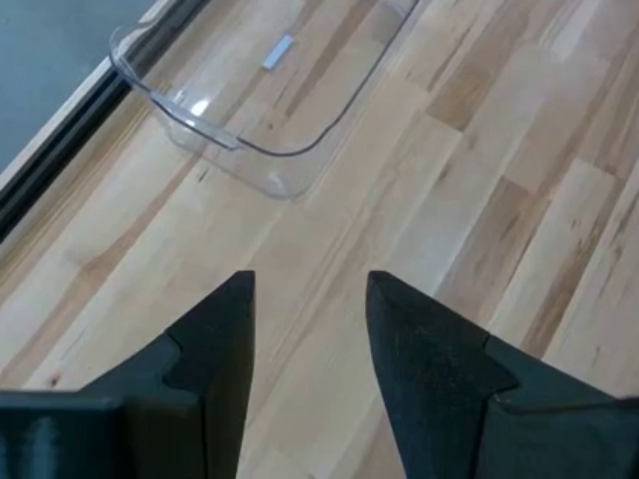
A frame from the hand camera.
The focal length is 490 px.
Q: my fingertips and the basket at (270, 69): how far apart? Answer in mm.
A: About 379 millimeters.
